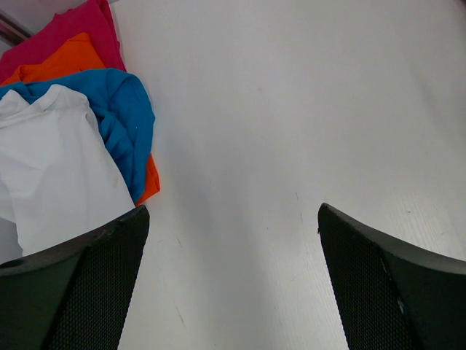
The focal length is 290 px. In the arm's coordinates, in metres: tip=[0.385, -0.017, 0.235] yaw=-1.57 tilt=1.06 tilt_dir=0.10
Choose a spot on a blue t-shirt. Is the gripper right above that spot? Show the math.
Blue t-shirt: pixel (117, 95)
Going straight down, the gripper lands at: (267, 220)
Offset right in the image ≈ -0.194 m
Offset up in the image ≈ 0.169 m
Image right, in the arm's axes = (cos(yaw), sin(yaw)) = (cos(-1.57), sin(-1.57)) = (0.001, -1.000)
Image up, in the arm's axes = (-sin(yaw), cos(yaw)) = (1.000, 0.001)
Move = offset right * image right + offset up * image up = -0.194 * (0.001, -1.000) + 0.169 * (1.000, 0.001) = (0.169, 0.194) m
Target = tip + move = (0.385, -0.017) + (0.169, 0.194) = (0.554, 0.177) m
Length of the move = sqrt(0.169^2 + 0.194^2) = 0.257 m
Lined up (within 0.02 m)? 0.257 >= 0.02, so no
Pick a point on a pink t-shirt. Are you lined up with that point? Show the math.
Pink t-shirt: pixel (91, 17)
Going straight down, the gripper lands at: (267, 220)
Offset right in the image ≈ -0.239 m
Offset up in the image ≈ 0.289 m
Image right, in the arm's axes = (cos(yaw), sin(yaw)) = (cos(-1.57), sin(-1.57)) = (0.001, -1.000)
Image up, in the arm's axes = (-sin(yaw), cos(yaw)) = (1.000, 0.001)
Move = offset right * image right + offset up * image up = -0.239 * (0.001, -1.000) + 0.289 * (1.000, 0.001) = (0.289, 0.239) m
Target = tip + move = (0.385, -0.017) + (0.289, 0.239) = (0.674, 0.222) m
Length of the move = sqrt(0.289^2 + 0.239^2) = 0.375 m
Lined up (within 0.02 m)? 0.375 >= 0.02, so no
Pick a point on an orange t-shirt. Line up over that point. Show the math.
Orange t-shirt: pixel (76, 56)
Going straight down, the gripper lands at: (267, 220)
Offset right in the image ≈ -0.258 m
Offset up in the image ≈ 0.231 m
Image right, in the arm's axes = (cos(yaw), sin(yaw)) = (cos(-1.57), sin(-1.57)) = (0.001, -1.000)
Image up, in the arm's axes = (-sin(yaw), cos(yaw)) = (1.000, 0.001)
Move = offset right * image right + offset up * image up = -0.258 * (0.001, -1.000) + 0.231 * (1.000, 0.001) = (0.231, 0.258) m
Target = tip + move = (0.385, -0.017) + (0.231, 0.258) = (0.616, 0.241) m
Length of the move = sqrt(0.231^2 + 0.258^2) = 0.346 m
Lined up before moving (within 0.02 m)? 0.346 >= 0.02, so no
